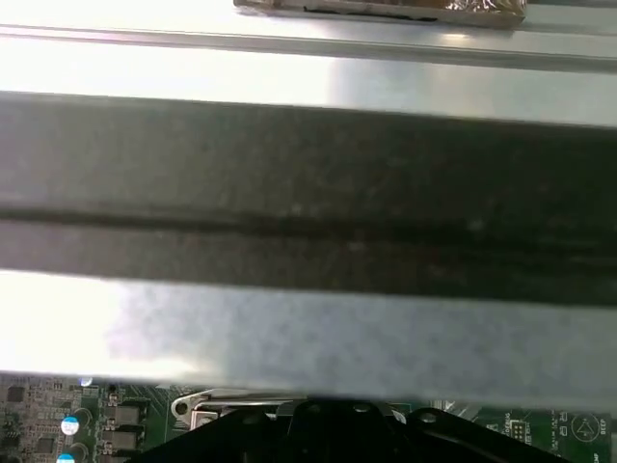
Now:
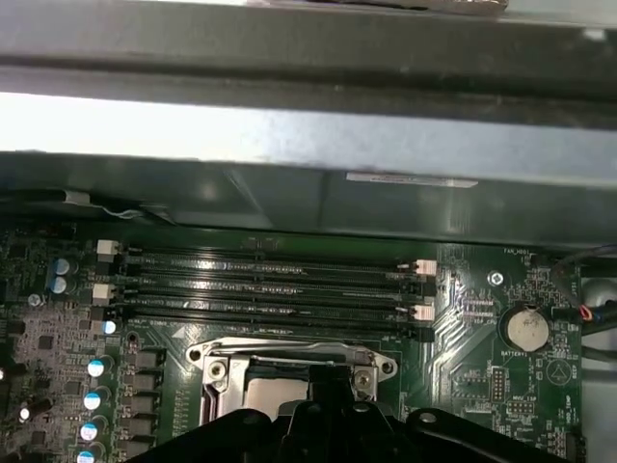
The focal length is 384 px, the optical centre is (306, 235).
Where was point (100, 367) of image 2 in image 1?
[75, 425]
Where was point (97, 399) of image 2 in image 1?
[72, 461]
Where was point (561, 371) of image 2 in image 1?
[588, 426]
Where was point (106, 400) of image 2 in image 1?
[82, 459]
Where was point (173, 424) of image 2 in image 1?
out of view
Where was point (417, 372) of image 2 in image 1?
hidden
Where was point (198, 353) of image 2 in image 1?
[184, 406]
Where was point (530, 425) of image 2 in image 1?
out of view
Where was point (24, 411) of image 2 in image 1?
out of view
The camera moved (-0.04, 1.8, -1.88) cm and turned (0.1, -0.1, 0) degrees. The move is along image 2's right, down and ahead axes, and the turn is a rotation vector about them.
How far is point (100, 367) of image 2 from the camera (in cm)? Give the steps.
In image 1: (75, 425)
Lens distortion: small
With the camera's turn undone = (75, 425) rotated by (-0.1, 0.1, 0) degrees = (76, 426)
Shift in y = 426 - 367 = 59 px
Pixels from centre = 426 - 235 = 191 px
Depth = (focal length * move down - pixels from centre * move ahead) / shift = (384 * 1.8 - 191 * (-1.88)) / 59 = (691.2 - (-359.08)) / 59 = 1050.28 / 59 = 17.8 cm
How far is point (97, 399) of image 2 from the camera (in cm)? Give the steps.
In image 1: (72, 461)
Lens distortion: small
With the camera's turn undone = (72, 461) rotated by (-0.1, 0.1, 0) degrees = (73, 462)
Shift in y = 462 - 399 = 63 px
Pixels from centre = 462 - 235 = 227 px
Depth = (focal length * move down - pixels from centre * move ahead) / shift = (384 * 1.8 - 227 * (-1.88)) / 63 = (691.2 - (-426.76)) / 63 = 1117.96 / 63 = 17.7 cm
